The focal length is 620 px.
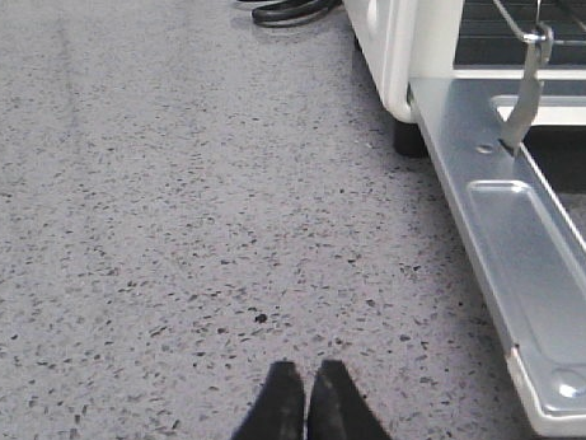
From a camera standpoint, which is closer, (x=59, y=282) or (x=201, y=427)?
(x=201, y=427)

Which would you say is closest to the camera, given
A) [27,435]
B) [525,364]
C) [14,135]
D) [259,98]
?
[525,364]

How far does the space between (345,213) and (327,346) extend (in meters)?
0.074

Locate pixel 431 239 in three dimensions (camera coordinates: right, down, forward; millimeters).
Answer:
(52, 7, 233)

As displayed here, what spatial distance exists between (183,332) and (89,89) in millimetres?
207

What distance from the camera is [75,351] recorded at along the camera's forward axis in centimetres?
18.7

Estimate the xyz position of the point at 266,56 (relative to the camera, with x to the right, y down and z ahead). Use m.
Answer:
(-0.017, -0.103, 0.398)

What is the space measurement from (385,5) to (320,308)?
0.420 feet

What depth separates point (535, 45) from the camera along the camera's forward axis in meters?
0.197

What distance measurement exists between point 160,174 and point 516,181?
149mm

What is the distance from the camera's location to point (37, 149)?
293 millimetres

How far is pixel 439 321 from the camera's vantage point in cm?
19.6

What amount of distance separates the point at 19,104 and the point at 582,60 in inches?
10.88

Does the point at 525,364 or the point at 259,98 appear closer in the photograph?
the point at 525,364

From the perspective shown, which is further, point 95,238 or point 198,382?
point 95,238

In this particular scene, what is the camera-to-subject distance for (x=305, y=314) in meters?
0.200

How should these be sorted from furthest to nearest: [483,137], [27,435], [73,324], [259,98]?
1. [259,98]
2. [483,137]
3. [73,324]
4. [27,435]

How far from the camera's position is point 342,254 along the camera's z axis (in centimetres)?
22.5

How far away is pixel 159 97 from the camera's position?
1.132 ft

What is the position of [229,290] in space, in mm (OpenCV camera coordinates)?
(-21, 24, 210)

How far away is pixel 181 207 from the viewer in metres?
0.252

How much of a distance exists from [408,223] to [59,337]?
0.131m

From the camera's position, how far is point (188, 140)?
0.302 meters
